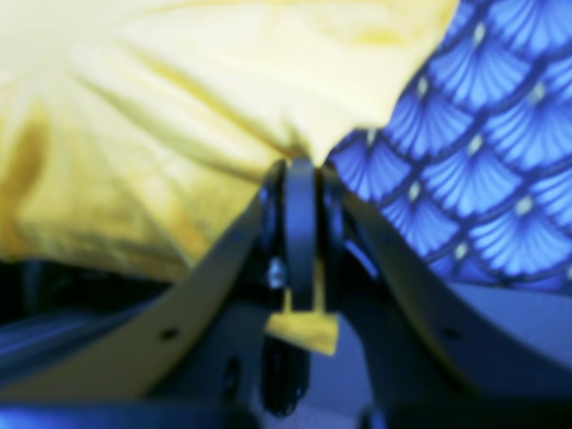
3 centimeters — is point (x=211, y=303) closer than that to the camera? no
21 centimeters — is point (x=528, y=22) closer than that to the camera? yes
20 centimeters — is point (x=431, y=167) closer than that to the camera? yes
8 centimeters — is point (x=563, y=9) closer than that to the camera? no
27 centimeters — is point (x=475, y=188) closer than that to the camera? yes
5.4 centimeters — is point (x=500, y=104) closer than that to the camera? no
